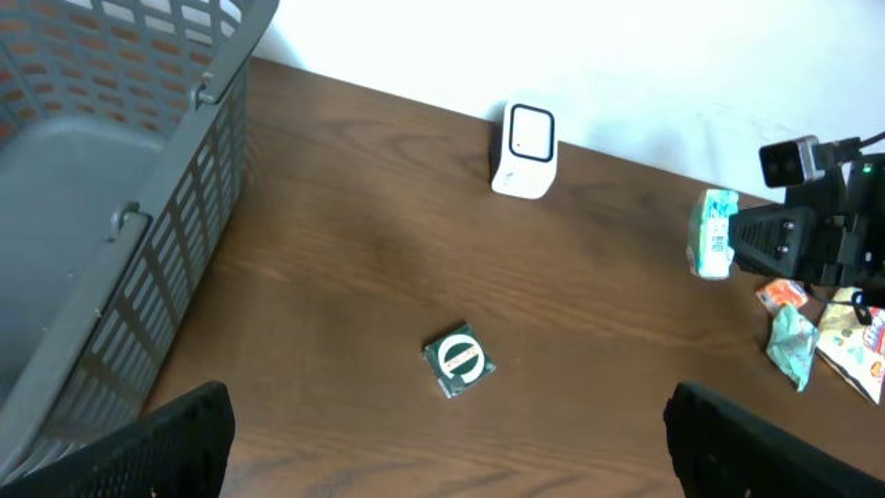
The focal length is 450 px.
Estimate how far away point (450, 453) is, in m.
0.490
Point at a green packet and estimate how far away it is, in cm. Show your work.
Location: (708, 251)
Edges: (707, 279), (715, 190)
Apparent size = sqrt((715 - 707)**2 + (279 - 190)**2) = 89 px
Physical size ~ 7.6 cm
Distance from the camera = focal length * physical size / apparent size = 450 * 7.6 / 89 = 38.4 cm
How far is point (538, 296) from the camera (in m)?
0.620
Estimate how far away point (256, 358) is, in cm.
47.9
